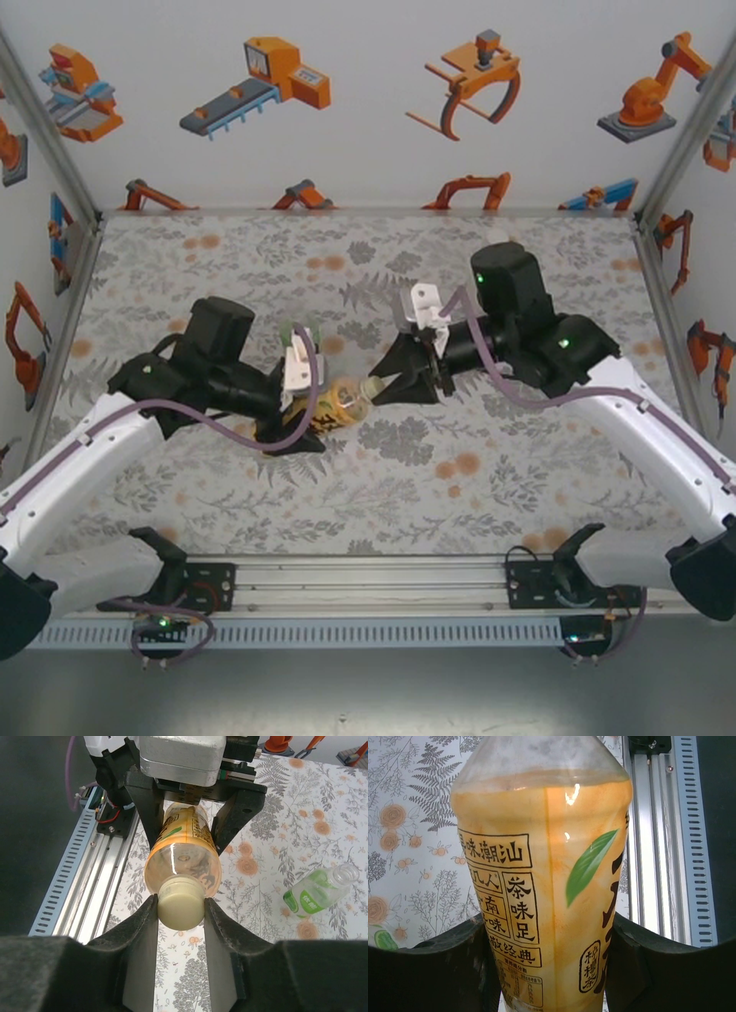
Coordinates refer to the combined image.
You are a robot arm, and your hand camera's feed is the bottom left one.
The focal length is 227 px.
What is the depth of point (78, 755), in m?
0.596
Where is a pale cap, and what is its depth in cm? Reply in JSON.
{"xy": [180, 903], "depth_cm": 13.3}
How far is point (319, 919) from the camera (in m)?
0.445
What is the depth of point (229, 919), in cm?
10.4
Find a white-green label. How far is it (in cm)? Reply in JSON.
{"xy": [316, 892], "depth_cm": 35.0}
